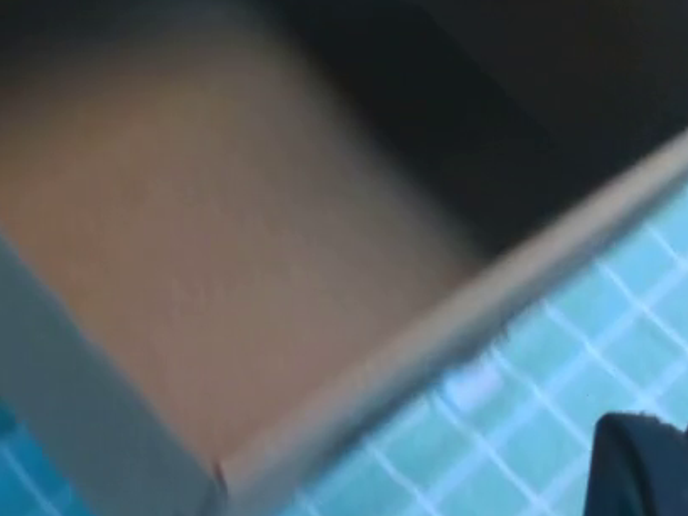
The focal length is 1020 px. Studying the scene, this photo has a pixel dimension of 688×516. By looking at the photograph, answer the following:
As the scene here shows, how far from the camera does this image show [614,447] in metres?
0.11

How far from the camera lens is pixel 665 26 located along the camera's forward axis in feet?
1.30

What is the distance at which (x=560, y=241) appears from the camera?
302 millimetres

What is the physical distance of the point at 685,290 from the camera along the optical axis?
61.0 centimetres

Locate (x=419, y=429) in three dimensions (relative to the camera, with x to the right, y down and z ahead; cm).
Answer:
(3.9, 8.9, 53.2)

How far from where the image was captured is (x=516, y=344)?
1.868ft

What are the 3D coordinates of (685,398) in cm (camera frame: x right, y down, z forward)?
(18.6, 7.7, 57.3)

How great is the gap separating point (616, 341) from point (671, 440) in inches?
19.37

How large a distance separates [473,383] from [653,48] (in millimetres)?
216

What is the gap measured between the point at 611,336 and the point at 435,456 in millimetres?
131

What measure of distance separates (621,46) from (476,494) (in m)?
0.23

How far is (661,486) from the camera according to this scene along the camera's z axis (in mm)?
95

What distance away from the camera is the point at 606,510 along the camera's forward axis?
0.367 ft

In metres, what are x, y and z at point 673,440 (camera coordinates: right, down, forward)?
(0.033, 0.019, 0.107)

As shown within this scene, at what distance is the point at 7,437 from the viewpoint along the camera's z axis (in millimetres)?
487

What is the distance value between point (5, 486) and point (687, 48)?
0.35 m

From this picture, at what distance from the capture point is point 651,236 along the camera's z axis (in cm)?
62.5
